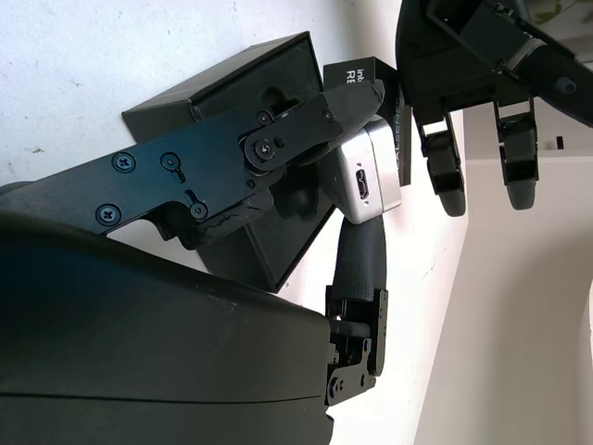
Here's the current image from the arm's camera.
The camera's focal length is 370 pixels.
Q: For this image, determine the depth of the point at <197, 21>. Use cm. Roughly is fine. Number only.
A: 17
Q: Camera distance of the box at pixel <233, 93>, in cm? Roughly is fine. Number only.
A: 14
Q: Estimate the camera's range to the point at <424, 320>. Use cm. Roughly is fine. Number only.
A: 59
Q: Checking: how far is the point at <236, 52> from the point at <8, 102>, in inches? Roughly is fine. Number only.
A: 4
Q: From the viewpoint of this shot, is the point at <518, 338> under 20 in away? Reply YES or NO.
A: NO.
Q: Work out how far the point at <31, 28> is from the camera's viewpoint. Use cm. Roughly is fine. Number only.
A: 11
